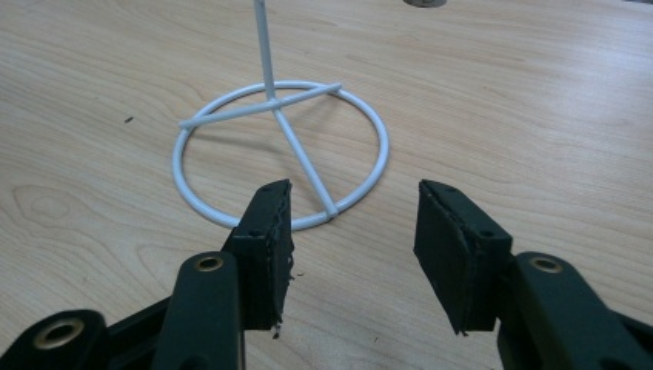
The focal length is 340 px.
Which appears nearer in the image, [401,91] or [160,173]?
[160,173]

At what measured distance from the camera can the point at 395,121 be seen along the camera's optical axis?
230mm

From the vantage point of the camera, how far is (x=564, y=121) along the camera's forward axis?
0.227m

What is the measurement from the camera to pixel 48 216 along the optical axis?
0.597ft

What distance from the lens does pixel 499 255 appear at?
0.232 ft

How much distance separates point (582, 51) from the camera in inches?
11.39

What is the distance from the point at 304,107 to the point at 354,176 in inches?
2.98

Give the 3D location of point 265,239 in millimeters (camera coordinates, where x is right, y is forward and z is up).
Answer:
(-13, 71, -12)

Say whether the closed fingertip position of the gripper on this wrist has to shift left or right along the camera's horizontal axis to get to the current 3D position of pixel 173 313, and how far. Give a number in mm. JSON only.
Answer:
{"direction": "left", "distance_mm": 34}

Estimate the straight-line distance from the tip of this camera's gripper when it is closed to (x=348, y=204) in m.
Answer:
0.068

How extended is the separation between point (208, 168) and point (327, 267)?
9.8 cm

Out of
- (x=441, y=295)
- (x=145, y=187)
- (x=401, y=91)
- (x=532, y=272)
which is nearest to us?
(x=532, y=272)

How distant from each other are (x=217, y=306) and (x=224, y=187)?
0.145m

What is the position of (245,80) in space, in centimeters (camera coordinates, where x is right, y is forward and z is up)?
(-6.4, 26.7, 8.3)

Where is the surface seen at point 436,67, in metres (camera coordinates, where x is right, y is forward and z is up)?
(0.091, 0.276, 0.097)

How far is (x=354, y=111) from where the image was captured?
0.238m

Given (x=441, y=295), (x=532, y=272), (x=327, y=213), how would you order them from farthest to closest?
(x=327, y=213), (x=441, y=295), (x=532, y=272)

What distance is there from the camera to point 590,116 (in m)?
0.230

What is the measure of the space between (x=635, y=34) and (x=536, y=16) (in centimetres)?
8.4

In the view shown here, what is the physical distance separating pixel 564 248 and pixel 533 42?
0.736 feet

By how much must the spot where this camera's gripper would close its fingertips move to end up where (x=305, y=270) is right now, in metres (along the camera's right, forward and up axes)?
(-0.018, 0.046, -0.034)

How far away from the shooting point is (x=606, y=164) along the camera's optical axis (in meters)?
0.200

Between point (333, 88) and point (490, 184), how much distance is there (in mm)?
125

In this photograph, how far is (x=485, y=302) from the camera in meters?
0.074

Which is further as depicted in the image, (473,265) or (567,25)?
(567,25)

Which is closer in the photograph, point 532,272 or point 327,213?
point 532,272

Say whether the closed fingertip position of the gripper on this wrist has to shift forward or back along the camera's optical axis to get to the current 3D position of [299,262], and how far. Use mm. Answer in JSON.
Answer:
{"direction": "forward", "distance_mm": 49}
